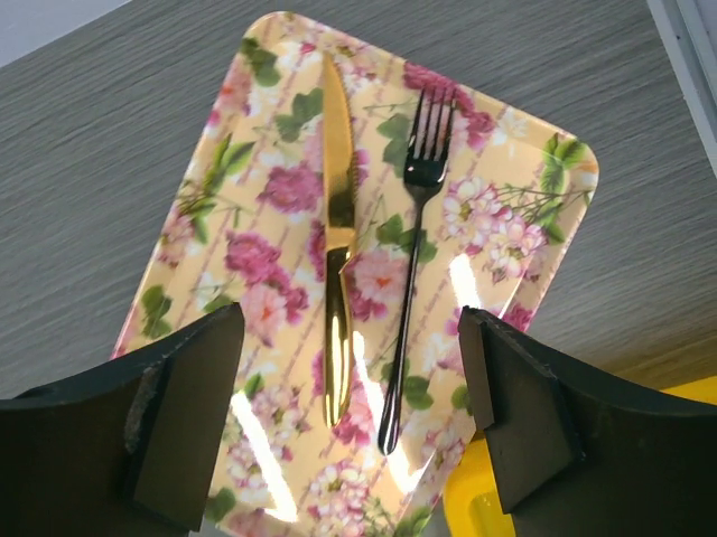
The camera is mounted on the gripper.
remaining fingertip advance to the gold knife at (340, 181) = 117 mm
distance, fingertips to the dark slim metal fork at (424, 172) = 131 mm
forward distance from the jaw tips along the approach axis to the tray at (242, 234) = 104 mm
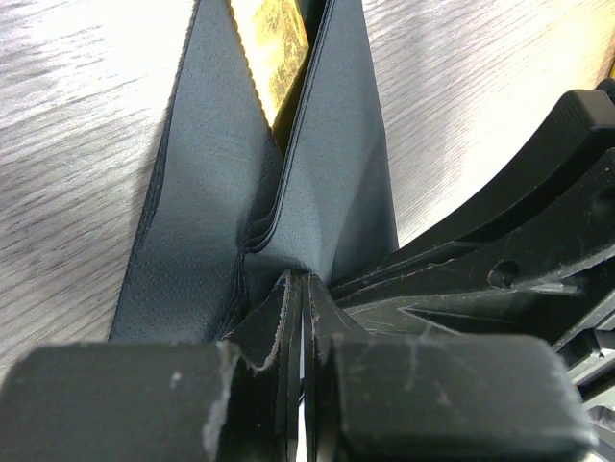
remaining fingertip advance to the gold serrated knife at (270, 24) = 27 mm
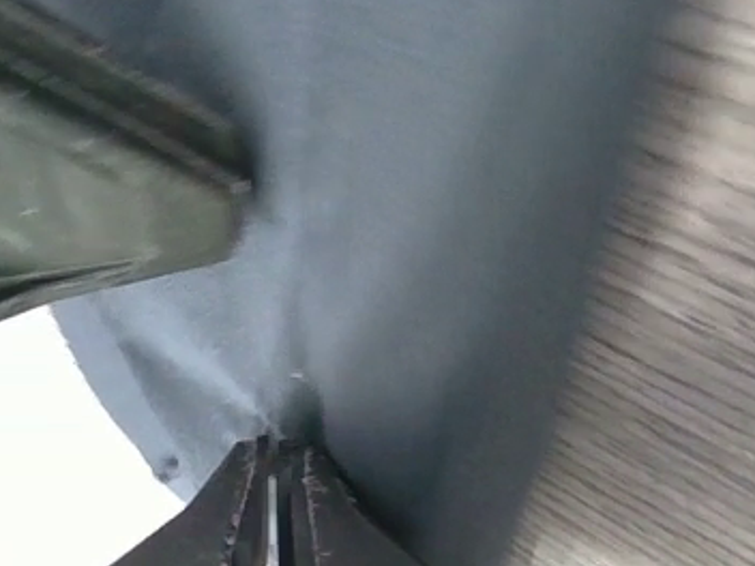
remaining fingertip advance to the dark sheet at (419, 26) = 10 mm
